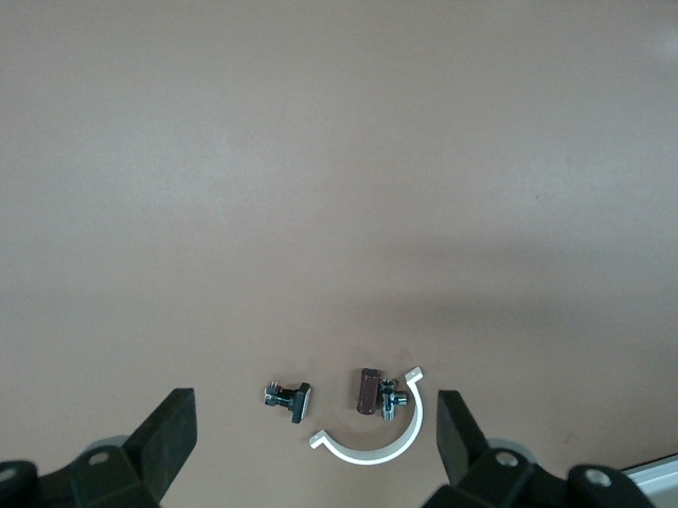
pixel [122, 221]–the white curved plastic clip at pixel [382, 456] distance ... 20.3 inches.
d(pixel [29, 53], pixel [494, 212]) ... 26.6 inches.
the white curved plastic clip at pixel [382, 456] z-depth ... 24.3 inches.
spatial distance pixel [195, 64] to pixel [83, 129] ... 7.1 inches.
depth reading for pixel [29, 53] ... 21.6 inches.
